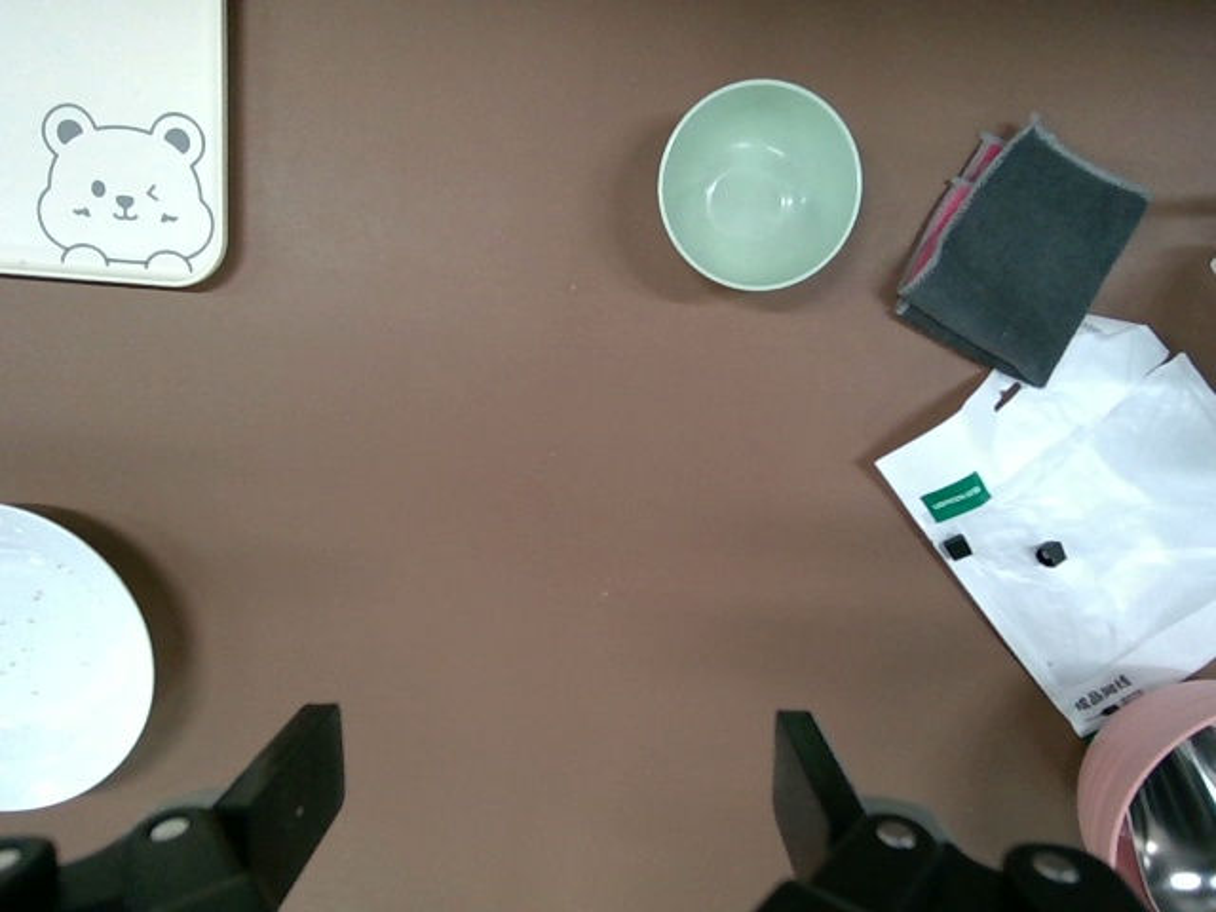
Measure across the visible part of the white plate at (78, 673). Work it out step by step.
Actual size ≈ 18.5 cm
Edges: (76, 538), (76, 795)
Size in pixels = 795 − 538 = 257 px
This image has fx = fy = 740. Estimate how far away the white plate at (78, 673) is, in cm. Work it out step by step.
Depth = focal length × actual size / size in pixels = 740 × 18.5 / 257 = 53.3 cm
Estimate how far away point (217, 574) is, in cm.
52.6
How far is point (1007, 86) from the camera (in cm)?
47.7
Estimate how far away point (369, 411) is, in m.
0.508
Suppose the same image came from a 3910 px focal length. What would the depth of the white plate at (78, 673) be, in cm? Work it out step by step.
Depth = focal length × actual size / size in pixels = 3910 × 18.5 / 257 = 281.5 cm
